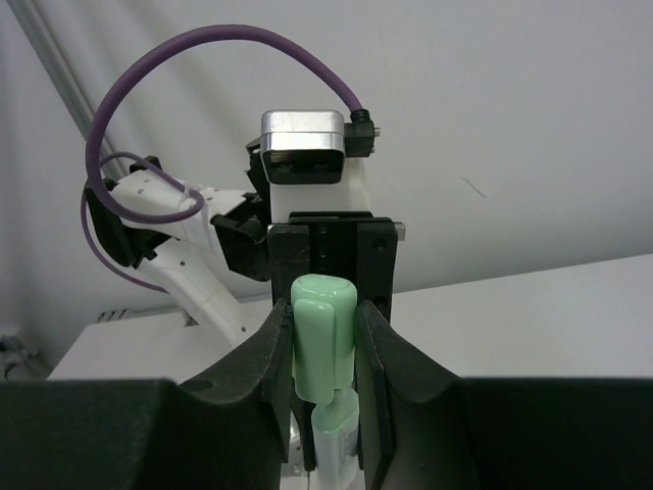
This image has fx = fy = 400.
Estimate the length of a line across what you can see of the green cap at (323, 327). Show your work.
Actual size: about 4.6 cm
Opposite edges: (323, 276), (323, 403)
Apparent size = 403 - 276 = 127 px
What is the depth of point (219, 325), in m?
0.53
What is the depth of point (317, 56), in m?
0.69
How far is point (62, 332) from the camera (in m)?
1.06
